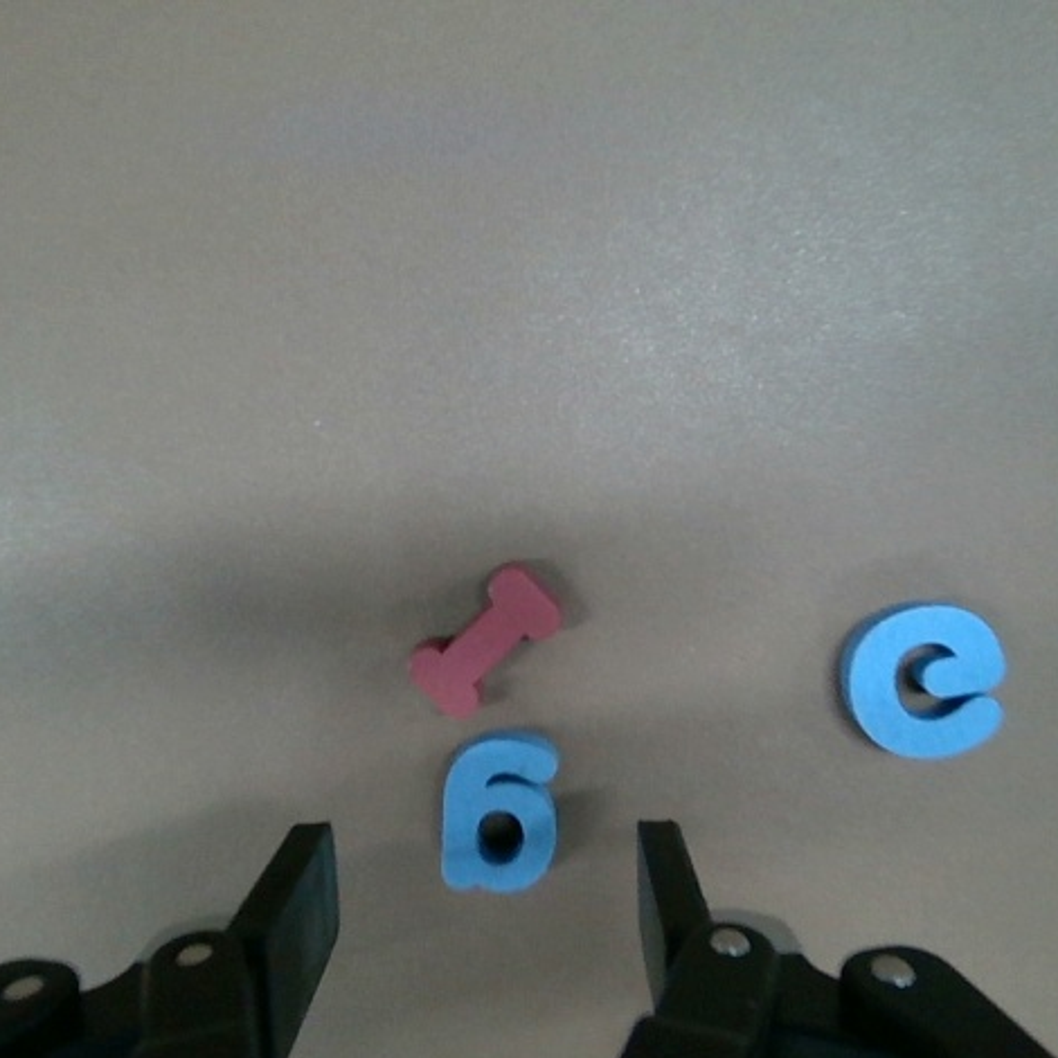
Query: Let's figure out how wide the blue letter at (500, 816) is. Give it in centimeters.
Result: 2.3cm or so.
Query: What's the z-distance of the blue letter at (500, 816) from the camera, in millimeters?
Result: Depth: 186mm.
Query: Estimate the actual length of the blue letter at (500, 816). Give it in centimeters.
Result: Around 3.4cm long.
